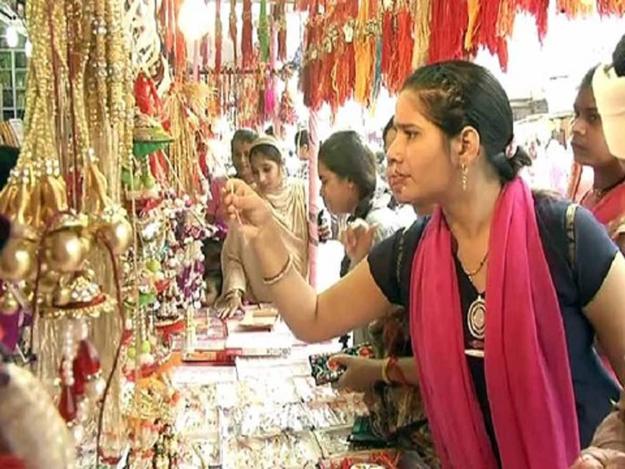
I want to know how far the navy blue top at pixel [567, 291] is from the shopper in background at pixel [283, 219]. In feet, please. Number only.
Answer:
7.2
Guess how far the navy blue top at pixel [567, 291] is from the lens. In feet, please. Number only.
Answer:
7.4
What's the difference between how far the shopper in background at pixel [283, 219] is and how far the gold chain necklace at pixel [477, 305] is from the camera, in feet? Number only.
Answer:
6.8
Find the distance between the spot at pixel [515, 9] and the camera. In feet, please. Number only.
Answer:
8.1
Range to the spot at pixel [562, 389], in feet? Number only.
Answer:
7.4
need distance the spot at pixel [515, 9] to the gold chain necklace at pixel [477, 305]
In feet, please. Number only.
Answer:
2.0
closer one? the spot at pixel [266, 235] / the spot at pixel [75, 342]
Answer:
spot at pixel [75, 342]
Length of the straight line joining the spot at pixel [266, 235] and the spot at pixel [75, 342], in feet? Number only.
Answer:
2.7
